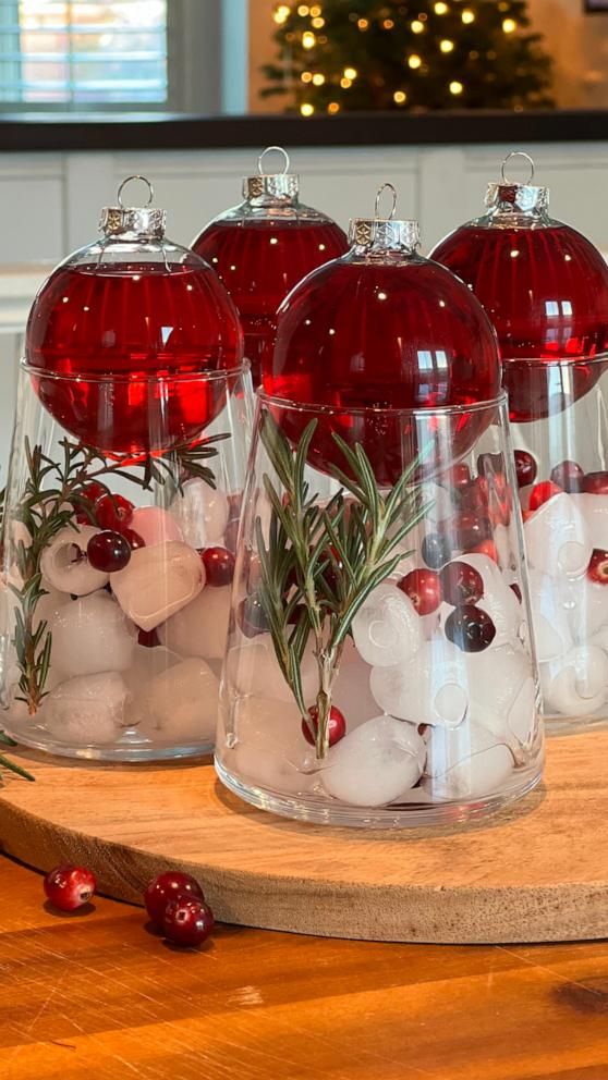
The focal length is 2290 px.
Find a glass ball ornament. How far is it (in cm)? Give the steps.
Pixel: (132, 335)
Edge pixels: (121, 451), (143, 179)
Span in pixels = √((143 - 121)² + (451 - 179)²) = 273 px
Real span ≈ 9.8 cm
Distance = focal length · real span / span in pixels = 2290 · 9.8 / 273 = 82.2 cm
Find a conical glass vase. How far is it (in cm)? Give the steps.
Pixel: (379, 624)
Edge pixels: (379, 412), (379, 823)
Span in pixels = 823 - 412 = 411 px
Real span ≈ 13.9 cm
Distance = focal length · real span / span in pixels = 2290 · 13.9 / 411 = 77.4 cm
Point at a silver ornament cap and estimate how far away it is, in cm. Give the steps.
Pixel: (134, 216)
Edge pixels: (101, 216), (166, 216)
Span in pixels = 166 - 101 = 65 px
Real span ≈ 2.4 cm
Distance = focal length · real span / span in pixels = 2290 · 2.4 / 65 = 84.6 cm
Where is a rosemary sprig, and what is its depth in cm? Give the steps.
Pixel: (325, 556)
Edge pixels: (318, 756), (341, 439)
Span in pixels = √((341 - 318)² + (756 - 439)²) = 318 px
Real span ≈ 10.6 cm
Distance = focal length · real span / span in pixels = 2290 · 10.6 / 318 = 76.3 cm
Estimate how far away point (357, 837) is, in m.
0.78
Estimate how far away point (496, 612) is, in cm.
77.9
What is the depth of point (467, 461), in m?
0.77
